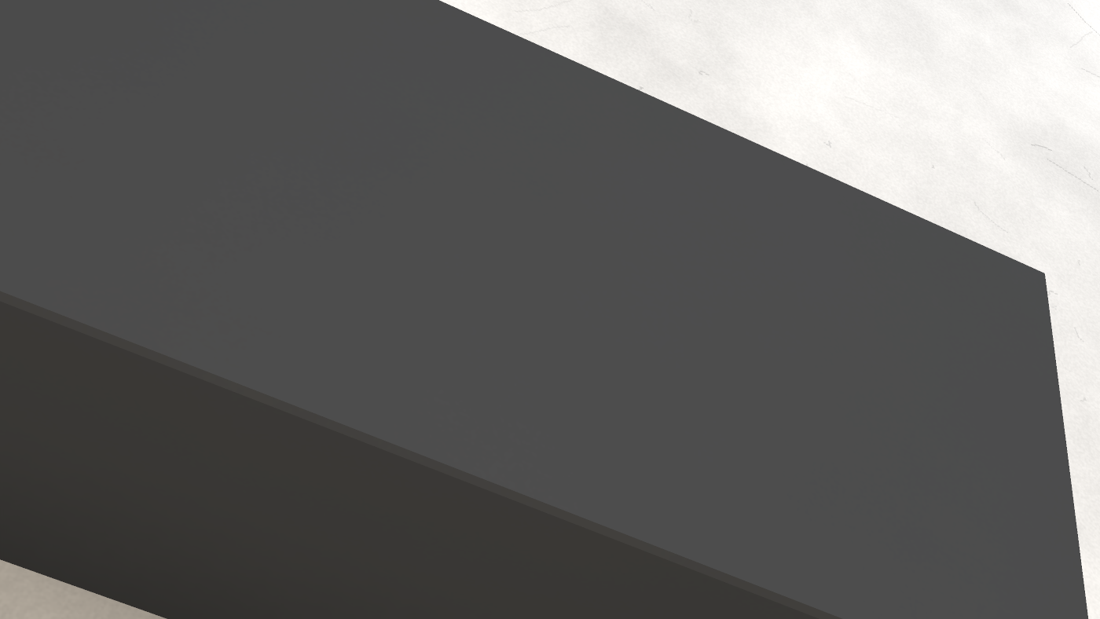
camera depth of the spot at pixel x=398, y=614 (centimetres): 20
dist the spot at pixel x=122, y=75 to the spot at pixel x=269, y=535 (centimetres): 7
the spot at pixel x=122, y=75 distance to camera (centimetres): 19
d(the spot at pixel x=120, y=575, the spot at pixel x=368, y=251) (centimetres): 6
the spot at pixel x=368, y=251 depth estimate (centimetres): 19
